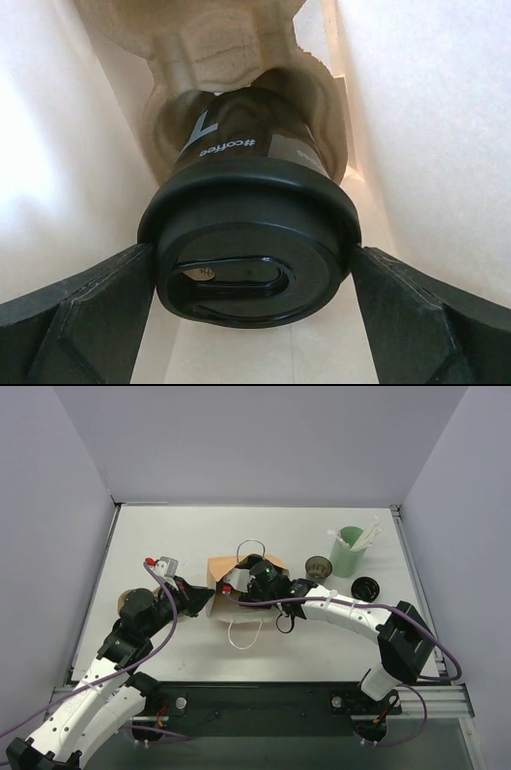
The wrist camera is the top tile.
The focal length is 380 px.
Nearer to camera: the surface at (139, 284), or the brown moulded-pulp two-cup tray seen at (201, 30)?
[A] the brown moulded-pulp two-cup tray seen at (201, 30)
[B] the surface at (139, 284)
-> B
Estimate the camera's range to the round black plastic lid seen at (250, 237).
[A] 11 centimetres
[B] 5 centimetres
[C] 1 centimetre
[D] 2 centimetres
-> A
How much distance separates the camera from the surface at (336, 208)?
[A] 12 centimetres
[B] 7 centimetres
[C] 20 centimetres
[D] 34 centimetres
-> A
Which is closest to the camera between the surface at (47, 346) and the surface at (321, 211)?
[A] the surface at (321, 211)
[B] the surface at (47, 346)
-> B
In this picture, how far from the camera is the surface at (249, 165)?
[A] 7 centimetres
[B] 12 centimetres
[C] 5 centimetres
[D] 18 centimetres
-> B
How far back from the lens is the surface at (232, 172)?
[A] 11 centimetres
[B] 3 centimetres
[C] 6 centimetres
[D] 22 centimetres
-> A
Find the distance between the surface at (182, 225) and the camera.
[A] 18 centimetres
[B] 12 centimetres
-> B
